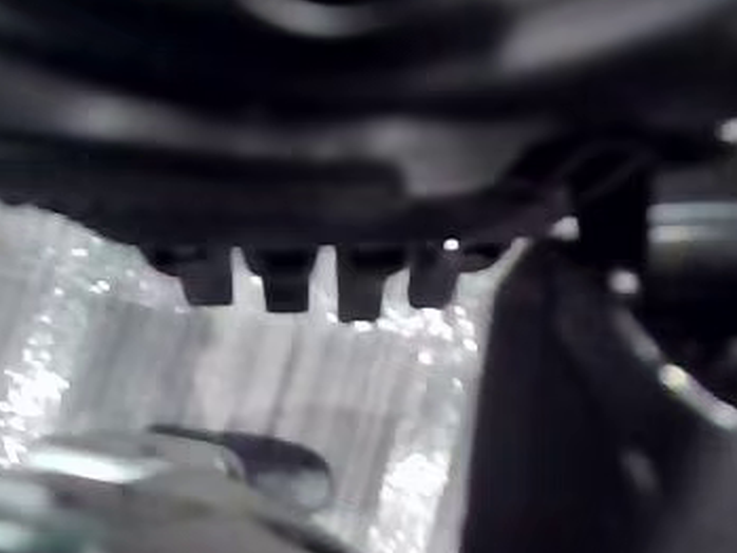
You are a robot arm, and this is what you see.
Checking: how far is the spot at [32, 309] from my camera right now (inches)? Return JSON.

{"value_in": 22.8}

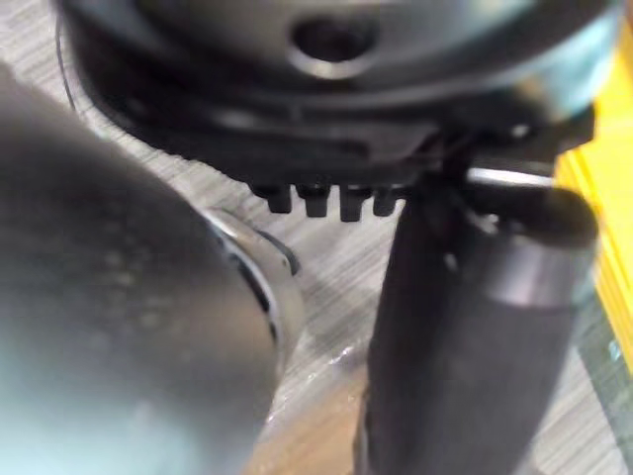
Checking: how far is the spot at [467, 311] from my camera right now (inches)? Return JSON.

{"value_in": 1.9}

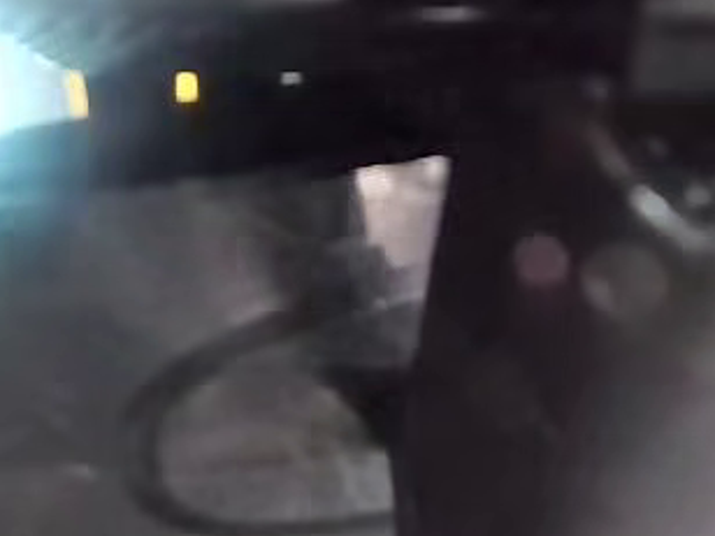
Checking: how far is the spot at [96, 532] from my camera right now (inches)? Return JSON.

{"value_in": 3.6}

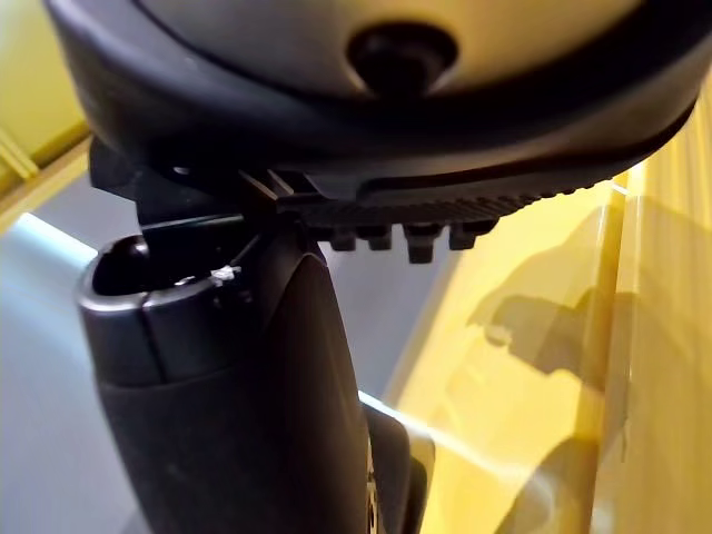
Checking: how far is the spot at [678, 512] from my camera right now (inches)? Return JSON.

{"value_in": 4.1}

